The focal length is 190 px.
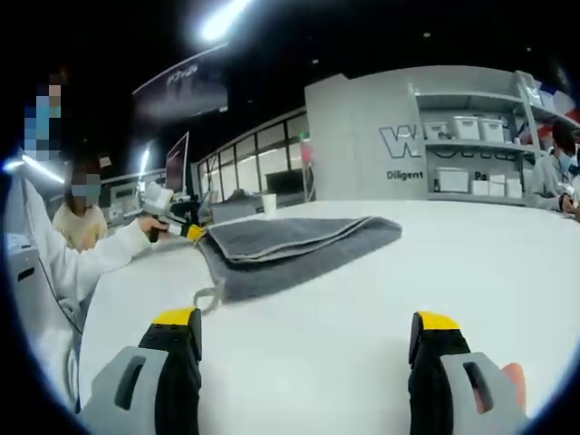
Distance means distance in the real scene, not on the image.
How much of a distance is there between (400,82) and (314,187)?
219.7 cm

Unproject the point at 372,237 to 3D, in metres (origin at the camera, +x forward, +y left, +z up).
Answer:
(0.323, -0.128, -0.020)

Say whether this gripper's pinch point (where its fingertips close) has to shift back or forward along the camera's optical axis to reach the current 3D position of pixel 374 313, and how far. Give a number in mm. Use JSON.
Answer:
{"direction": "forward", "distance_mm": 26}

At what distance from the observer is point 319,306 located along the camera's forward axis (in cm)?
17.8

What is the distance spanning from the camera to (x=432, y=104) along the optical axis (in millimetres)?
1552

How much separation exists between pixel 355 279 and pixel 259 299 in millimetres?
116

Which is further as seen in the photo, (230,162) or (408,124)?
(230,162)

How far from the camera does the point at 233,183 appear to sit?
16.927 feet

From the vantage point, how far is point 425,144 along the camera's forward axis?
152.3 centimetres

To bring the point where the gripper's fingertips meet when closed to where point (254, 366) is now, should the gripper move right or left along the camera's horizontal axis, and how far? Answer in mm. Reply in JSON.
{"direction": "left", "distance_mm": 44}

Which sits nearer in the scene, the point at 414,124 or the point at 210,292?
the point at 210,292

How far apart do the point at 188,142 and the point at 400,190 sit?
2.56 m

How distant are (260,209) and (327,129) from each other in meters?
1.61

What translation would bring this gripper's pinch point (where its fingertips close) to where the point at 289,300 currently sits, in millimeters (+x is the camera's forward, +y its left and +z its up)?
(66, 23, -23)

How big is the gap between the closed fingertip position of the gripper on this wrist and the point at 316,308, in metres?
0.05

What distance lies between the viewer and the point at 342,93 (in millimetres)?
2385

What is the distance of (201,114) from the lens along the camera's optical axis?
1.850 feet

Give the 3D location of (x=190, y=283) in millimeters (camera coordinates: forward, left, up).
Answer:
(242, 162, -84)

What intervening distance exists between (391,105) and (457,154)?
1.14 meters

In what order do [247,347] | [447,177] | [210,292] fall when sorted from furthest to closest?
[447,177]
[210,292]
[247,347]

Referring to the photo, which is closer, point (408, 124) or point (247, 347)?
point (247, 347)

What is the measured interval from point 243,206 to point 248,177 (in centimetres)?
266.5

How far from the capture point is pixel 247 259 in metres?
0.26

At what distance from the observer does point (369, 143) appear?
2447 millimetres

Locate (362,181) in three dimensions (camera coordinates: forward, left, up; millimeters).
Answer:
(2654, -900, 656)

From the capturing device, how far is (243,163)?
15.658 ft

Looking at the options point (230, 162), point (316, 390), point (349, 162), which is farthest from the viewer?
point (230, 162)
